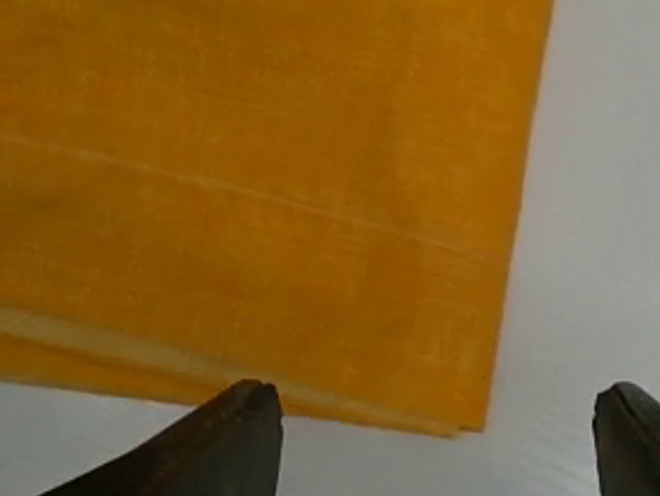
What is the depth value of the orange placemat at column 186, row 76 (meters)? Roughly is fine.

Depth: 0.26 m.

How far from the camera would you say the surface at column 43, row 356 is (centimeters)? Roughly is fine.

I'd say 26 cm.

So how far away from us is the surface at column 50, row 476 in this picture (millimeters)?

About 259 mm.

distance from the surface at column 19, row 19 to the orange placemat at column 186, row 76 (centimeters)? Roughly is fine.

About 5 cm, straight-line.

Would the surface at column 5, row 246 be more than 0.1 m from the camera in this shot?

Yes

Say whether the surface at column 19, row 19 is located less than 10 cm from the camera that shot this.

No

